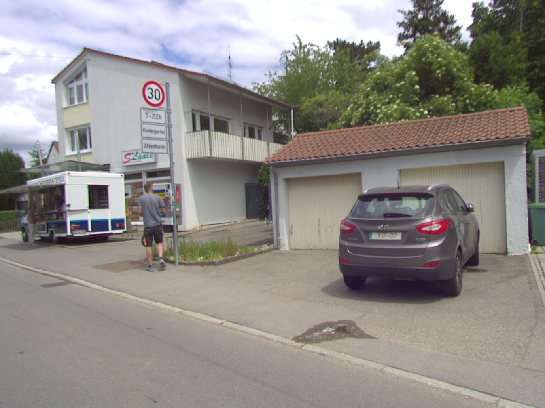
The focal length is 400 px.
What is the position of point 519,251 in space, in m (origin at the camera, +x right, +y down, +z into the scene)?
(5.42, 1.02, 8.47)

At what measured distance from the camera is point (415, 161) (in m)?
9.58

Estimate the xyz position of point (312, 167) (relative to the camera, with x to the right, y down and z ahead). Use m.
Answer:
(1.11, -0.98, 11.04)

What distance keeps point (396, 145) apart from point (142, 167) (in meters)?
15.2

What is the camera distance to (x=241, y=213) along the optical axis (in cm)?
2375

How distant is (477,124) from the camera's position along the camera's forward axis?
9839 millimetres

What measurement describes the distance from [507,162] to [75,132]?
20.5 m

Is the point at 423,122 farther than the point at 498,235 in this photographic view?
Yes

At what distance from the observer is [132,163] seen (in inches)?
852

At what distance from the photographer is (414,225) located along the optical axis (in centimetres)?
544

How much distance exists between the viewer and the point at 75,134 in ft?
81.8

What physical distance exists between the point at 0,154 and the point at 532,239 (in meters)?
38.6

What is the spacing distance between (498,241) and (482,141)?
7.51 feet

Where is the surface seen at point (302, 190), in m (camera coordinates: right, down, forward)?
(0.87, -0.38, 11.54)

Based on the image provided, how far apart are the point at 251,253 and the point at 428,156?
505 centimetres

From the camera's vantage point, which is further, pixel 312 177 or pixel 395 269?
pixel 312 177

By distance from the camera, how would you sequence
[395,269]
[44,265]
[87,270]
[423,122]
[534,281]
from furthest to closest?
[44,265]
[423,122]
[87,270]
[534,281]
[395,269]

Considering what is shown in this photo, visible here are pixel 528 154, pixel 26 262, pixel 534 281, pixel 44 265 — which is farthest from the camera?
pixel 26 262

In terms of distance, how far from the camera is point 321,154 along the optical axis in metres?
10.9

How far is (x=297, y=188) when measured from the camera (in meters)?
11.6

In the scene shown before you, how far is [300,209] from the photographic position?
38.0 feet

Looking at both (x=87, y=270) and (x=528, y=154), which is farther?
(x=87, y=270)

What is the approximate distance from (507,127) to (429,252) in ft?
17.9
